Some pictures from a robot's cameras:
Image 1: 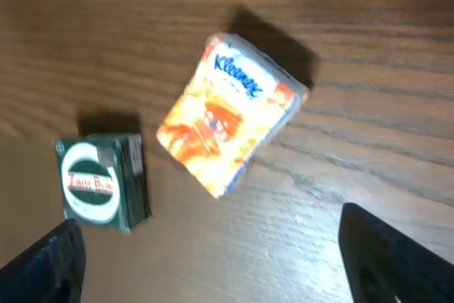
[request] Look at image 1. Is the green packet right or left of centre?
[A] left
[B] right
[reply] A
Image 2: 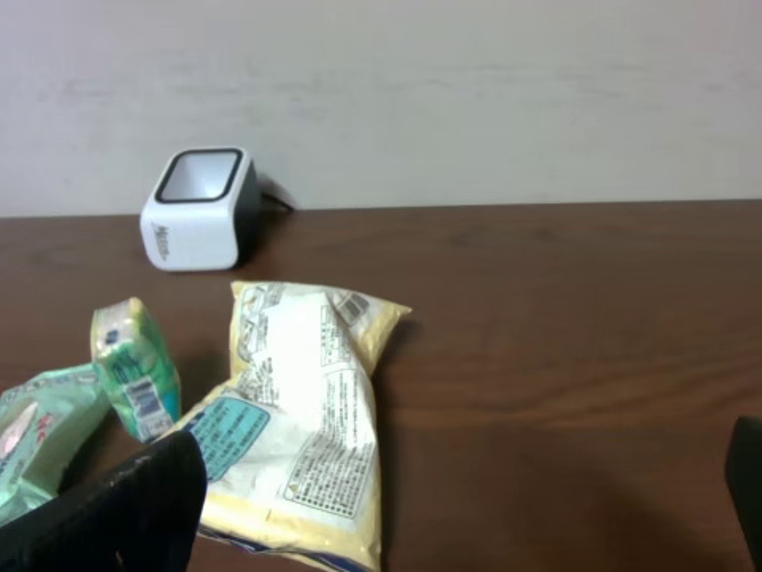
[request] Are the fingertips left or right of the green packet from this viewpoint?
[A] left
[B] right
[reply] B
